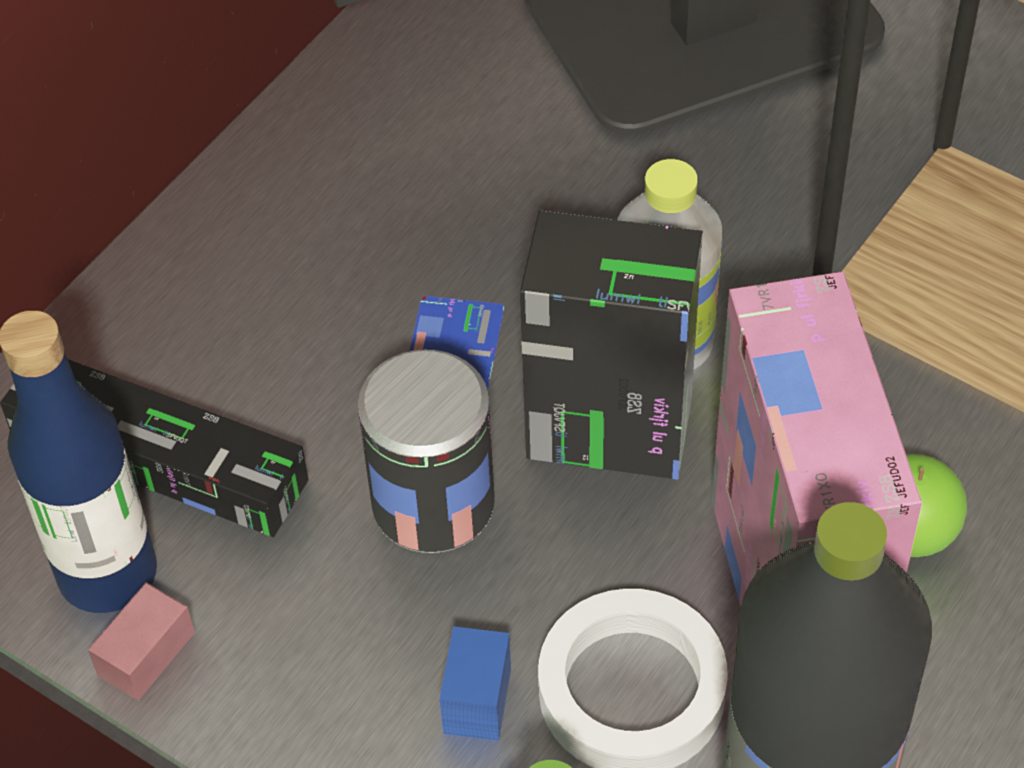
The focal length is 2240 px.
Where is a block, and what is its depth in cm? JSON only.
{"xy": [475, 683], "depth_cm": 123.0}
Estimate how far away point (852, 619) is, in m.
0.982
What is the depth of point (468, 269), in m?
1.455
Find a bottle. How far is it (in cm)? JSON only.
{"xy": [828, 653], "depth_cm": 99.1}
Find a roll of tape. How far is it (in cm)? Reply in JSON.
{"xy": [632, 619], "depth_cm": 128.1}
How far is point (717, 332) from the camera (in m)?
1.420
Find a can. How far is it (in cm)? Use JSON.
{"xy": [428, 450], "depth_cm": 124.1}
